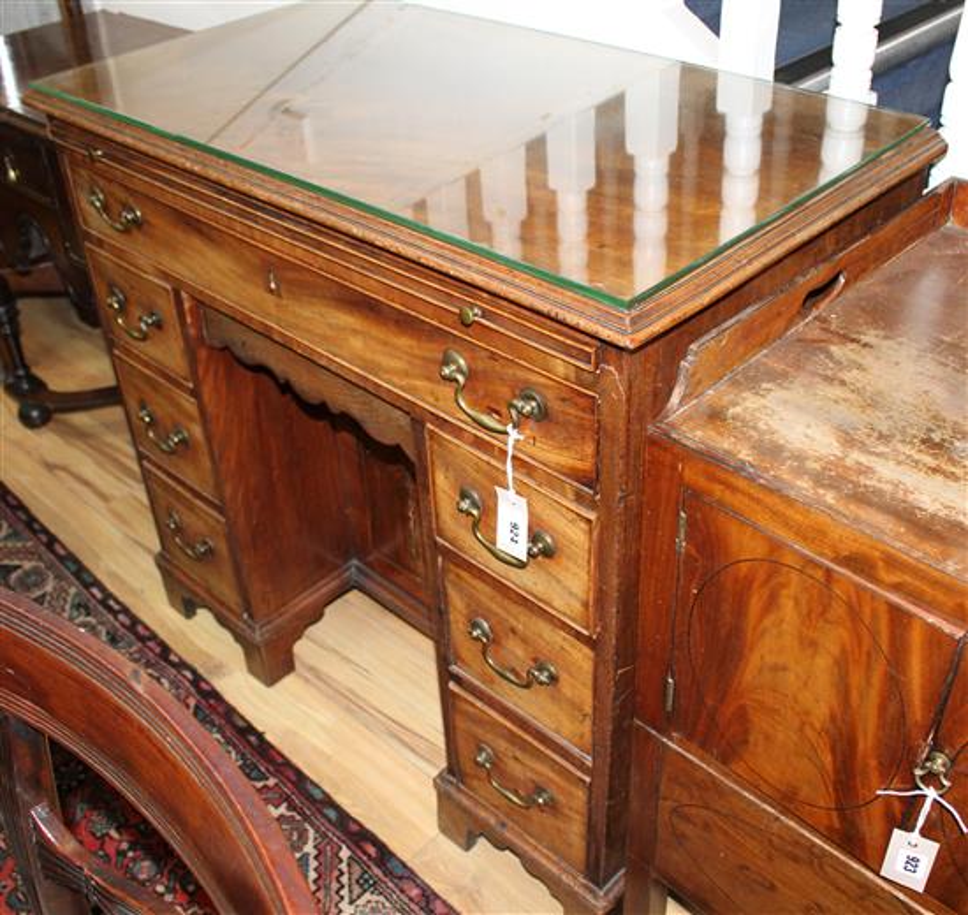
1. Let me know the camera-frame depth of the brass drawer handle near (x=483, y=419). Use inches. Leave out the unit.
52.5
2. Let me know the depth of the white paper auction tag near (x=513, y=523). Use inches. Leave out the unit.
53.9
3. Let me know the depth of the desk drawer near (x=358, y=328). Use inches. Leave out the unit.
56.0
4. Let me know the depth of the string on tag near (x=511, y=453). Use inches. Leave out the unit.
52.3
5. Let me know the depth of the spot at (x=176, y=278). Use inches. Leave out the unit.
64.0
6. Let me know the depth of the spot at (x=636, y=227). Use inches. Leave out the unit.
49.9
